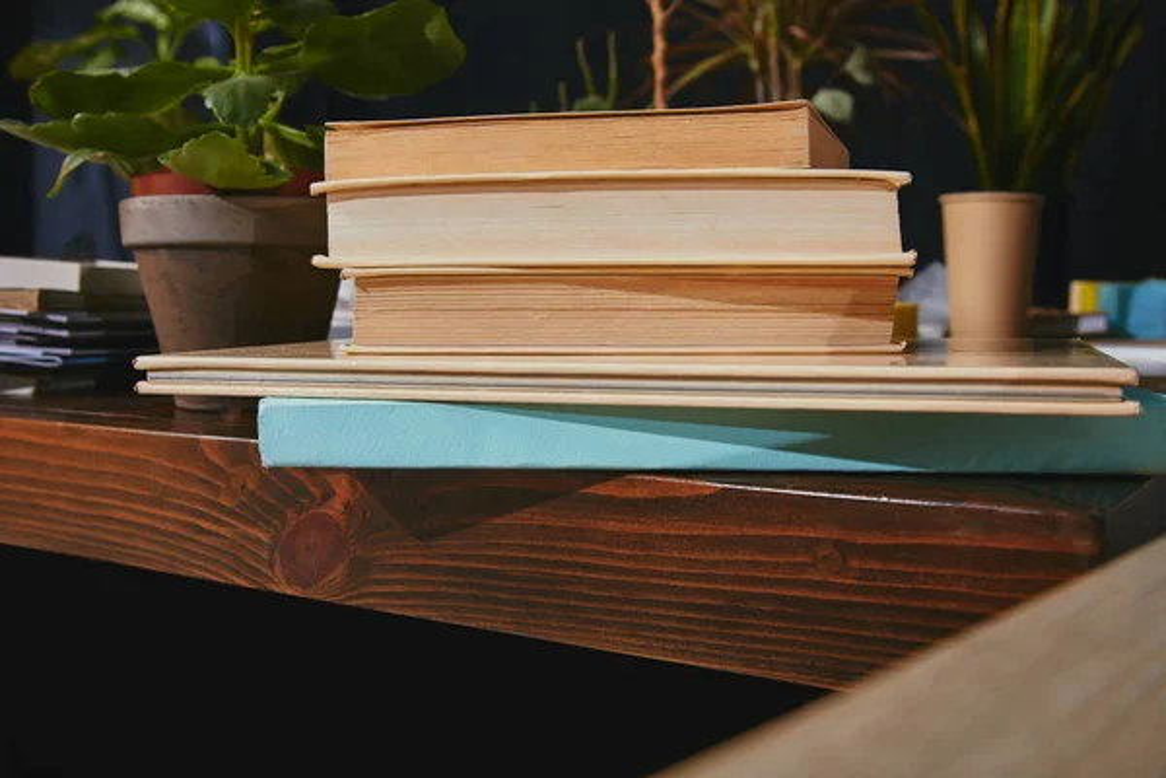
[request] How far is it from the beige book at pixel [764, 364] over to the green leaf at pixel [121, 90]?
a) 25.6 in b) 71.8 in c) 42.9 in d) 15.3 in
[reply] d
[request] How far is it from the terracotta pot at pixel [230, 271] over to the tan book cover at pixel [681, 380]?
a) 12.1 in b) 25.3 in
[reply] a
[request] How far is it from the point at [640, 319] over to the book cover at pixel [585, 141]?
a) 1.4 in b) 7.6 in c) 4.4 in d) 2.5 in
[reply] d
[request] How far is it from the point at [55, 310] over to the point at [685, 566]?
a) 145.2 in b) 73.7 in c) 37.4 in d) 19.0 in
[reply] d
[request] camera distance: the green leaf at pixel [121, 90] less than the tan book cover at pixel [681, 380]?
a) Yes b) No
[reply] b
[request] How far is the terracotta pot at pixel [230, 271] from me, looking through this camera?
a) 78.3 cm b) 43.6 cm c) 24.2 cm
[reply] a
